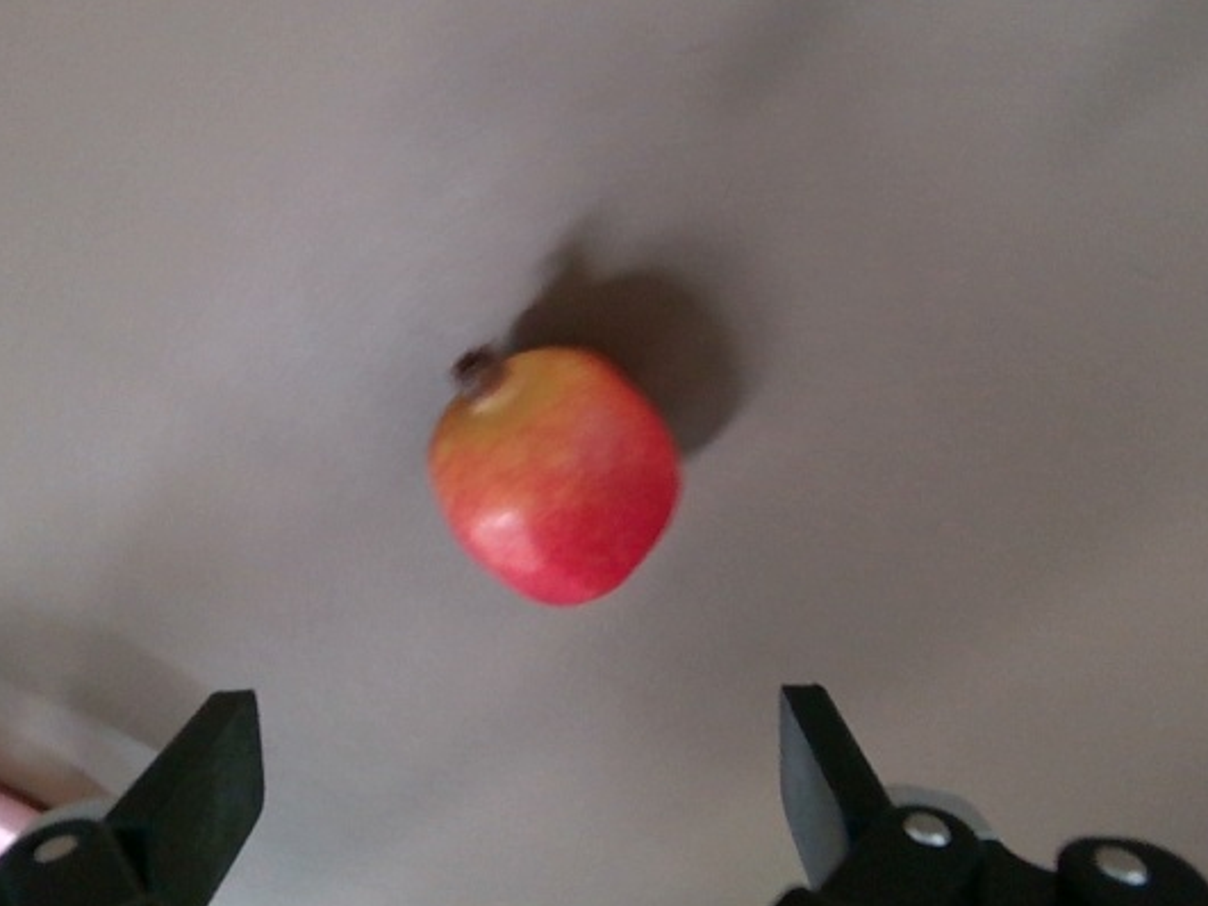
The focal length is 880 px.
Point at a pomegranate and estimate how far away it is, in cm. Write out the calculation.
Pixel: (556, 476)
Endpoints: (453, 372), (641, 560)
Apparent size = √((641 − 453)² + (560 − 372)²) = 266 px
Physical size ≈ 7.8 cm
Distance from the camera = focal length × physical size / apparent size = 880 × 7.8 / 266 = 25.8 cm
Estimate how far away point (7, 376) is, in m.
0.351
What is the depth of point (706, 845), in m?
0.406
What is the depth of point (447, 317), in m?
0.295
